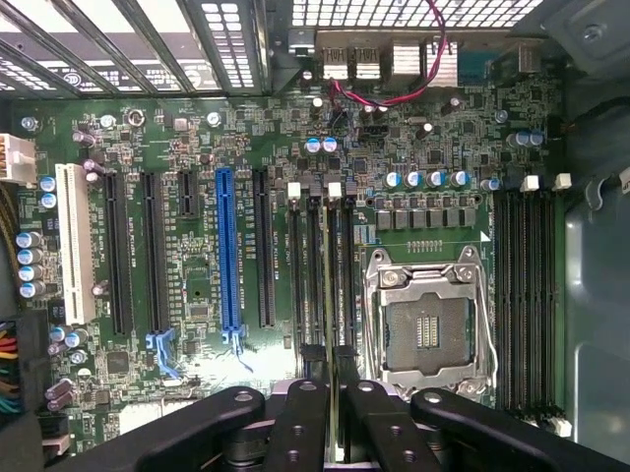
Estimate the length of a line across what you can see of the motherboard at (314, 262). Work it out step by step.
True span ≈ 26.9 cm
Endpoints: (36, 278), (494, 253)
Span in the image = √((494 - 36)² + (278 - 253)²) = 459 px
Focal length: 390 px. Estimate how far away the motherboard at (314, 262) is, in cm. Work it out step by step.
Depth = focal length · true span / span in the image = 390 · 26.9 / 459 = 22.9 cm
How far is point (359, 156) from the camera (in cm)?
22.9
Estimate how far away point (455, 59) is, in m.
0.201
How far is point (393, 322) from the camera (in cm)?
23.2
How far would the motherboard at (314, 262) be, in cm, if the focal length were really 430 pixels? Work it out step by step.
Depth = focal length · true span / span in the image = 430 · 26.9 / 459 = 25.2 cm
